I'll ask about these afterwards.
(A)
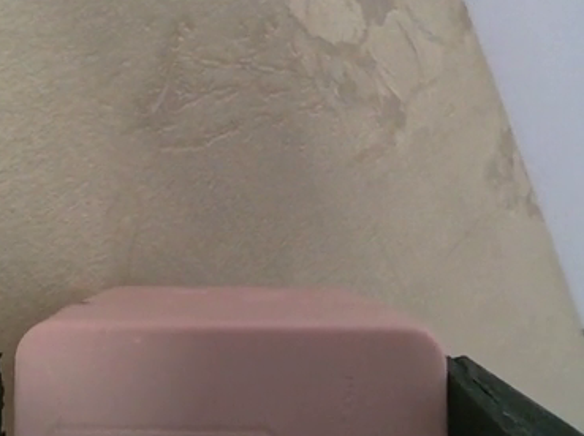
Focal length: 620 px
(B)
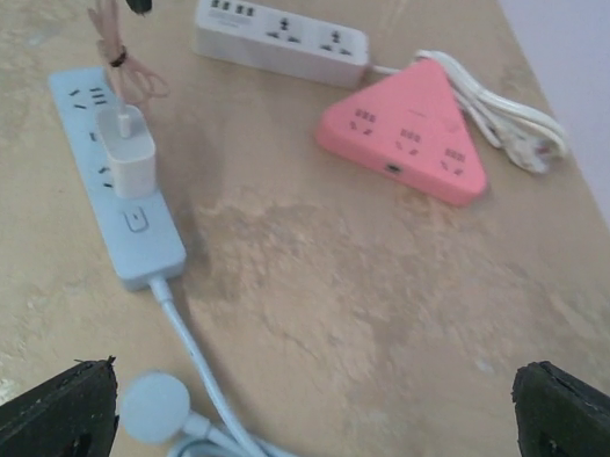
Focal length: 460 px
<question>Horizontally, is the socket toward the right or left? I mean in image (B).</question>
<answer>Right.</answer>
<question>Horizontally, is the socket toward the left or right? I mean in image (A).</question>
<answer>Left.</answer>
